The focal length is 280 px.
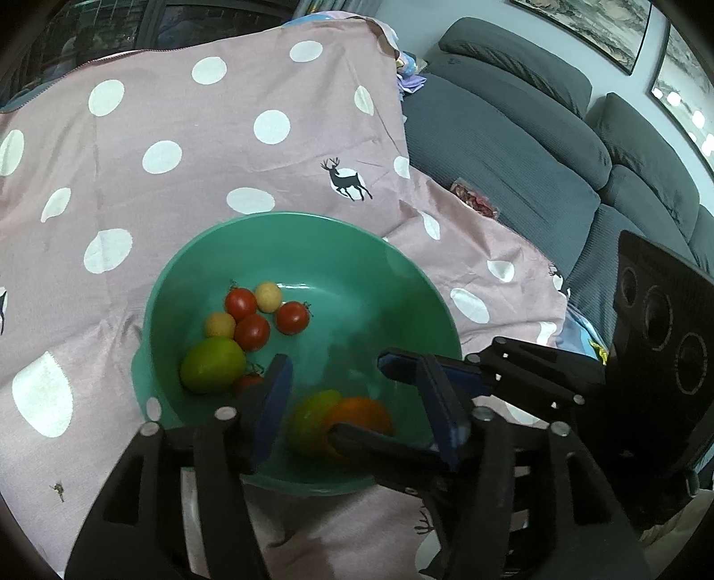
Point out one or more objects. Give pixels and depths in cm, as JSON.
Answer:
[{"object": "small red packet", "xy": [475, 201], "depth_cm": 53.0}, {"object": "grey sofa", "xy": [535, 134], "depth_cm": 58.1}, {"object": "orange", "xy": [361, 413], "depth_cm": 15.2}, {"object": "green bowl", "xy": [401, 268], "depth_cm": 23.1}]

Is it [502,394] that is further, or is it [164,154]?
[164,154]

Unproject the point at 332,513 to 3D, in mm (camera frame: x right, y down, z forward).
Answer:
(-15, 127, 118)

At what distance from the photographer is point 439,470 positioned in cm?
7.4

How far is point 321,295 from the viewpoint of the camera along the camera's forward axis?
0.259 meters

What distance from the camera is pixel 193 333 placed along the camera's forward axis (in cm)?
17.9

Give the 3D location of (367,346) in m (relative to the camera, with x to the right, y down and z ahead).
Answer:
(0.009, 0.051, 0.248)

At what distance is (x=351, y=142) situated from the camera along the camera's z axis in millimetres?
474

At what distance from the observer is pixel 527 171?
55.1 cm

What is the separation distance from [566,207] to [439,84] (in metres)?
0.509

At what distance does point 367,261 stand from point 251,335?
118mm

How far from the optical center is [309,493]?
0.303ft

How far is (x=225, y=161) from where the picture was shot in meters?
0.368

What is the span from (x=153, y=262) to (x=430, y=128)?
65.8cm

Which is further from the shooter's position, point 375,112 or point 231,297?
point 375,112

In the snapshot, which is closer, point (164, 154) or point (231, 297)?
point (231, 297)

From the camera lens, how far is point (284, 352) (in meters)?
0.218

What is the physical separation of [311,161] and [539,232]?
0.529 metres
